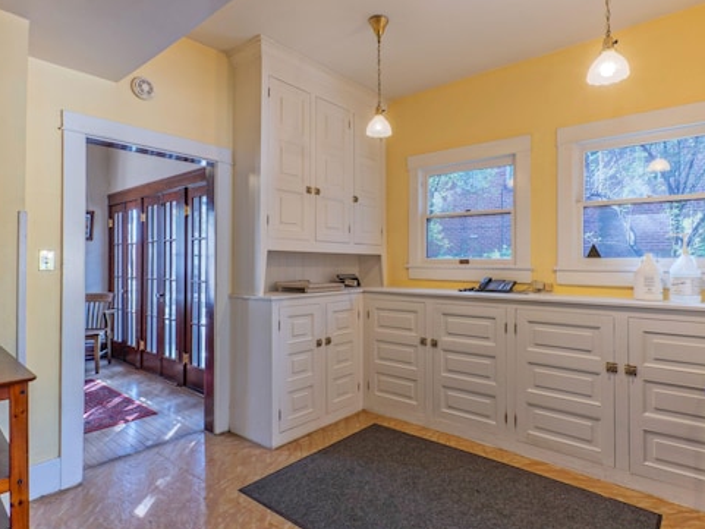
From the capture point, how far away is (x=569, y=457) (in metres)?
2.56

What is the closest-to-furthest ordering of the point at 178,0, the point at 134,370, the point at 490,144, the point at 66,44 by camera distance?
the point at 178,0
the point at 66,44
the point at 490,144
the point at 134,370

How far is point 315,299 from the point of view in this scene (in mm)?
3200

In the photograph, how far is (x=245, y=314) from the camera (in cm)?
313

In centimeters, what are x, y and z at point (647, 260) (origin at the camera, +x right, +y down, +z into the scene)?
(182, -3, 248)

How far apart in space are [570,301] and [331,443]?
188 centimetres

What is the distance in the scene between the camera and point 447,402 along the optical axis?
3125 millimetres

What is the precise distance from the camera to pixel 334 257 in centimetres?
394

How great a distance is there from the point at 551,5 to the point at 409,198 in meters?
1.82

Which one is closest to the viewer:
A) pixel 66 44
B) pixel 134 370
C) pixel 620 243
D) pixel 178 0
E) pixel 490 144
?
pixel 178 0

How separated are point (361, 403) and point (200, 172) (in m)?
2.63

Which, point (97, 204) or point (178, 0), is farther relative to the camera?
point (97, 204)

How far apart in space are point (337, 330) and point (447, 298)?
0.92m

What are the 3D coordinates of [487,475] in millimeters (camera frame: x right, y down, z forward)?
(813, 1262, 2507)

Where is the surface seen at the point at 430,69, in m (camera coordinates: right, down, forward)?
(0.63, -1.57, 3.29)

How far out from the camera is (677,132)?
249 cm

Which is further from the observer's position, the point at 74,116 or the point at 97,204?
the point at 97,204

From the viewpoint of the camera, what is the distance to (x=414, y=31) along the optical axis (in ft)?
9.05

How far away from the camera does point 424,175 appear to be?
12.4 ft

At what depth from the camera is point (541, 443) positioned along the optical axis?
267 cm

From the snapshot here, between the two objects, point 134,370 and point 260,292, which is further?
point 134,370

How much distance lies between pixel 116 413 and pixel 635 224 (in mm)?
4230

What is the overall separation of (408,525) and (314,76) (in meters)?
3.07
